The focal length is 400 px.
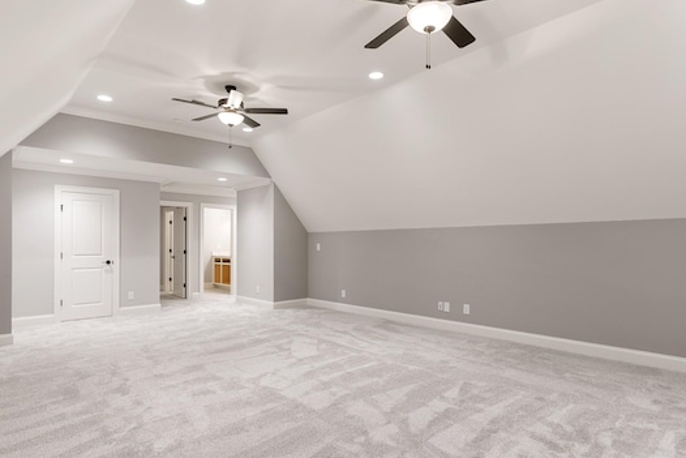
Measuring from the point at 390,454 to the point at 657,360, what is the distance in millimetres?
3220

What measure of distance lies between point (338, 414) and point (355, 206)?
4.12m

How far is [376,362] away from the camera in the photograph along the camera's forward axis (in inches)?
158

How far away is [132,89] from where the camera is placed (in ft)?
15.0

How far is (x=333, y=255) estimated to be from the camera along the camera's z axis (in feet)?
24.2

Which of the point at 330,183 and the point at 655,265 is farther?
the point at 330,183

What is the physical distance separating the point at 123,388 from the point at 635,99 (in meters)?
4.81

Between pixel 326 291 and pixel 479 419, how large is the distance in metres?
4.96

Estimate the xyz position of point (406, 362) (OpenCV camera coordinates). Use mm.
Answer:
(647, 1361, 4024)

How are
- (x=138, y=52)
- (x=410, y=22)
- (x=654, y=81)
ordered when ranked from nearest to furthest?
(x=410, y=22), (x=654, y=81), (x=138, y=52)

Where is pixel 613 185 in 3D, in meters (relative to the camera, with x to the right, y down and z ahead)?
(2.65, -0.42, 3.92)

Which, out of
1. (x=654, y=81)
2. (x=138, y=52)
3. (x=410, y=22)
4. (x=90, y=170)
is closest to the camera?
(x=410, y=22)

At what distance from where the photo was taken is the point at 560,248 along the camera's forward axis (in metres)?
4.59

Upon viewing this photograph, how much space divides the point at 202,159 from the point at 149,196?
1.52 m

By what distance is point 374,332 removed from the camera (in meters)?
5.41

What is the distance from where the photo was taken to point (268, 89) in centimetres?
461

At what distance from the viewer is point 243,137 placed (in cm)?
659

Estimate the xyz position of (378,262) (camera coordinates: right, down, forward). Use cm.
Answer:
(60, 57, 661)

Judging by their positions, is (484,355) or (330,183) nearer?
(484,355)

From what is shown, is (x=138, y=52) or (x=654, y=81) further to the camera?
(x=138, y=52)

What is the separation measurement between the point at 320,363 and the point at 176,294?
656 cm

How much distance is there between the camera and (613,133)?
3.56 meters

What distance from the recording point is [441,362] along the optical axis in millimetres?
4011
